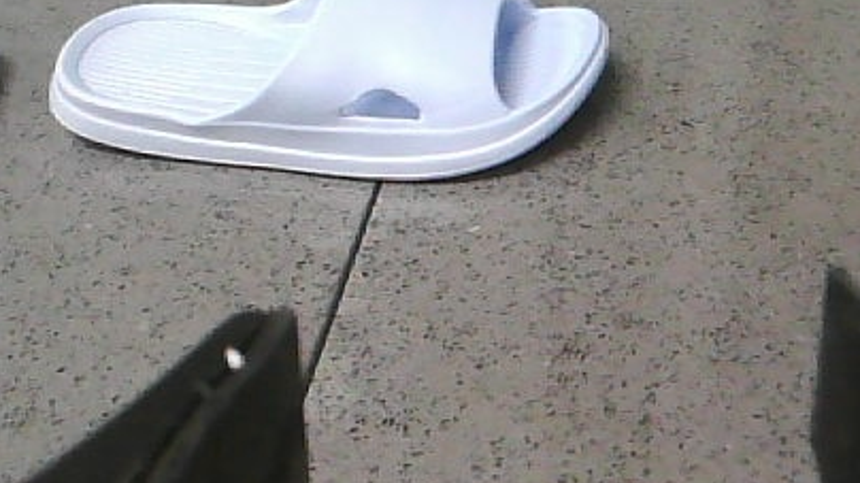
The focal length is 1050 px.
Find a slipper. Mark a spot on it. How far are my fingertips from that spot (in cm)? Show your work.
Where the fingertips would meet: pixel (561, 380), depth: about 11.7 cm
Slipper: pixel (397, 73), depth: about 41.5 cm
Forward = object depth - fingertip depth = 41.5 - 11.7 = 29.8 cm
Right of the fingertips: about -5.7 cm
Down from the fingertips: about -4.0 cm
Distance = sqrt(forward^2 + right^2 + down^2) = sqrt(29.8^2 + (-5.7)^2 + (-4.0)^2) = 30.6 cm
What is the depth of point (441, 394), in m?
0.336
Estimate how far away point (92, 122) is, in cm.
43.6
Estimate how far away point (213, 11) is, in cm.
48.1
